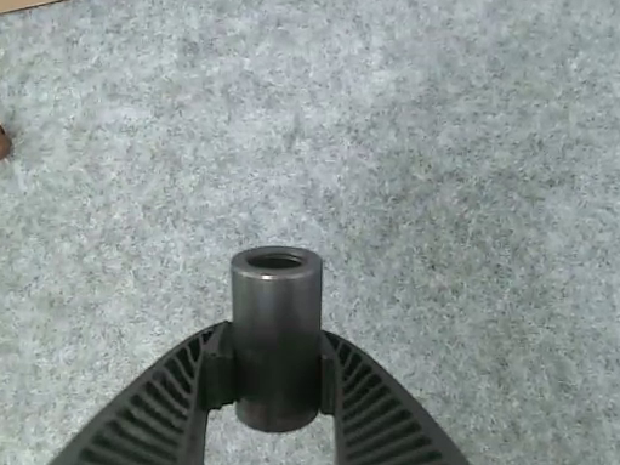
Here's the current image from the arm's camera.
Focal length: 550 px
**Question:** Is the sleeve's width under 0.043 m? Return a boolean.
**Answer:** true

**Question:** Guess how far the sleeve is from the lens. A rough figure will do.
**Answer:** 0.12 m

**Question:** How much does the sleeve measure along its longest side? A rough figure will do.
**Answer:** 0.04 m

